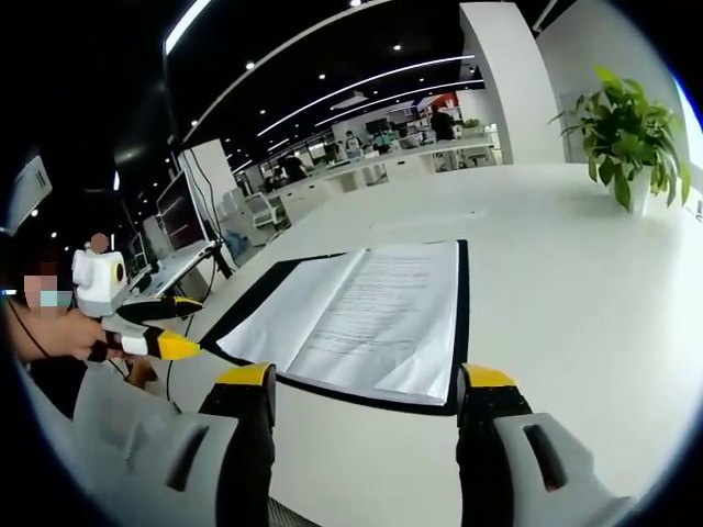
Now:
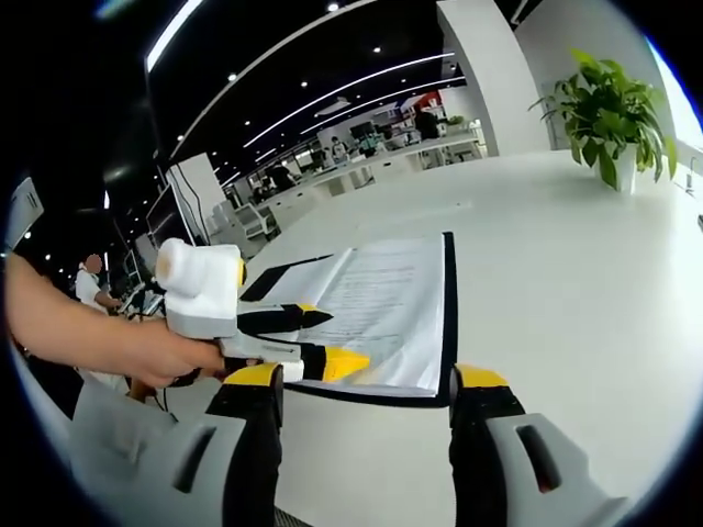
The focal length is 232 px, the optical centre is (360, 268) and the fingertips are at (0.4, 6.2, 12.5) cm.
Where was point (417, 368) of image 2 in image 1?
[428, 377]
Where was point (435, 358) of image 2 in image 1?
[446, 367]
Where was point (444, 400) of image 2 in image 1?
[452, 407]
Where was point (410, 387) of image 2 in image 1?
[420, 394]
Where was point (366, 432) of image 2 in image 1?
[372, 433]
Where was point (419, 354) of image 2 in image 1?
[430, 362]
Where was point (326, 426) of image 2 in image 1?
[332, 426]
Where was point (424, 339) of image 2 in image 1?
[436, 348]
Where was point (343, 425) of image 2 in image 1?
[349, 426]
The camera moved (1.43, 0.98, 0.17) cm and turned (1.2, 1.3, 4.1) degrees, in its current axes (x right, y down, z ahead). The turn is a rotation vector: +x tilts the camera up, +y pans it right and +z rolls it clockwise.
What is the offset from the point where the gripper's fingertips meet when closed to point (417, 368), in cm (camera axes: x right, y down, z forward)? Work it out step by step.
Match in image 1: (428, 377)
Lens distortion: too large to triangulate
Depth ≈ 18.7 cm
Right of the camera ≈ 5.0 cm
Down from the camera ≈ 8.9 cm
Offset = (right, down, depth) − fingertips = (5.0, 8.9, 18.7) − (0.4, 6.2, 12.5) = (4.6, 2.7, 6.2) cm
If I closed now, would that point be between the fingertips? no
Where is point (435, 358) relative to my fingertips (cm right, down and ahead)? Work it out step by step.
Match in image 1: (446, 367)
Lens distortion: too large to triangulate
Depth ≈ 19.3 cm
Right of the camera ≈ 6.8 cm
Down from the camera ≈ 8.2 cm
Offset = (right, down, depth) − fingertips = (6.8, 8.2, 19.3) − (0.4, 6.2, 12.5) = (6.4, 2.0, 6.8) cm
If I closed now, would that point be between the fingertips? no
